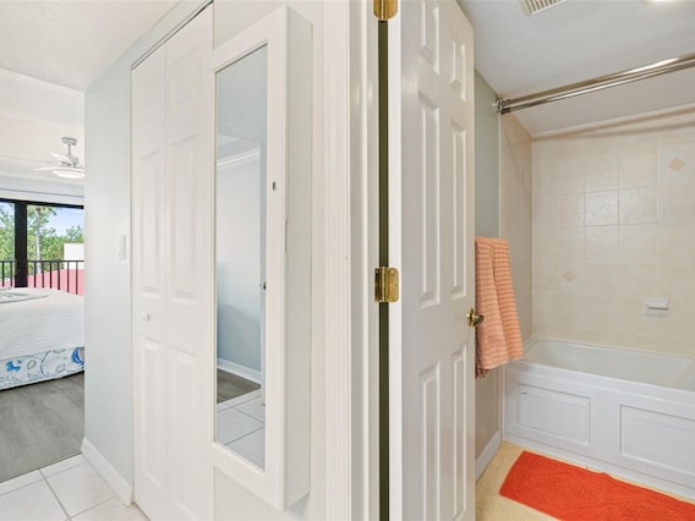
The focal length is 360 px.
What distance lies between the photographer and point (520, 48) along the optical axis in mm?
1823

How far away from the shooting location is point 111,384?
76.1 inches

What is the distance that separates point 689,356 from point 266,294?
3064mm

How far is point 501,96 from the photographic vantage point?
2.33 metres

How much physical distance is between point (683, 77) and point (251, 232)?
2660 mm

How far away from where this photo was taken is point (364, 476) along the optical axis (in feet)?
3.10

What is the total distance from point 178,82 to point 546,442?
281 cm

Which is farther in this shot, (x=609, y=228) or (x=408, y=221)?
(x=609, y=228)

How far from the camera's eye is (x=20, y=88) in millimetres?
2424

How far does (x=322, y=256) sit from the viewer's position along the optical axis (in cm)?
97

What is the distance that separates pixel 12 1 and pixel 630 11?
258 cm

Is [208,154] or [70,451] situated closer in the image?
[208,154]

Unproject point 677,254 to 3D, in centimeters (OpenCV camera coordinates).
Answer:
(234, -4, 260)

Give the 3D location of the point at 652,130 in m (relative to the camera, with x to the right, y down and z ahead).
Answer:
(2.22, -0.95, 2.66)

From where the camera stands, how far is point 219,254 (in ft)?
3.71

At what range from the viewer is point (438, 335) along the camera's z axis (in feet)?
3.95

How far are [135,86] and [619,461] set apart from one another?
10.6 feet

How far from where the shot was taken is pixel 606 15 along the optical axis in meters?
1.59

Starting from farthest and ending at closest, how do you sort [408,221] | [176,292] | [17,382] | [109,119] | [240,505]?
[17,382], [109,119], [176,292], [240,505], [408,221]

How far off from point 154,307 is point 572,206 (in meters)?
3.09

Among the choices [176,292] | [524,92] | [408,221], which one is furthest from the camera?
[524,92]

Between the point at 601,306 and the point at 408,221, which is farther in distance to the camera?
the point at 601,306

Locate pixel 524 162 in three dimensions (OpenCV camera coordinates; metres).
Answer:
(1.41, -0.78, 2.90)
